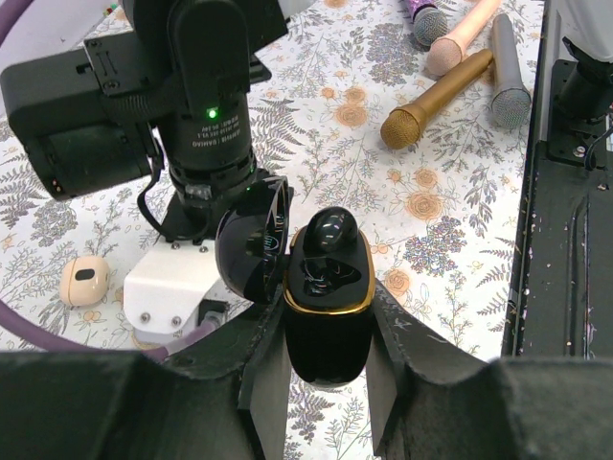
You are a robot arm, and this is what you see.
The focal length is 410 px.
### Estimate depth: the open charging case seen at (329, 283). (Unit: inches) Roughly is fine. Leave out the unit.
4

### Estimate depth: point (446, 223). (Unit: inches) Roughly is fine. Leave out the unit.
18

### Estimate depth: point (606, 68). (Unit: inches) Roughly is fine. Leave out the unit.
17

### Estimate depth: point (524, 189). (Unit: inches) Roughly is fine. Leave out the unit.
19

